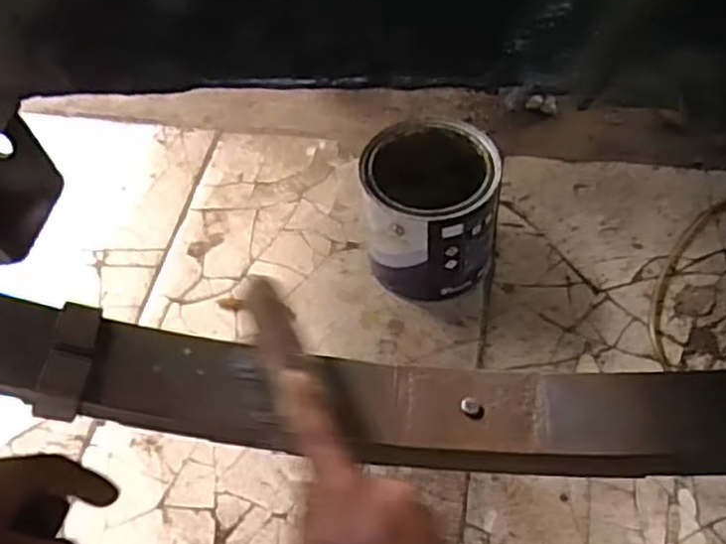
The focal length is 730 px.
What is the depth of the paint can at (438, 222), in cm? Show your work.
Edges: (429, 119), (429, 302)
Real size ≈ 21.3 cm
Apparent size = 302 - 119 = 183 px
Depth = focal length * real size / apparent size = 730 * 21.3 / 183 = 85.0 cm
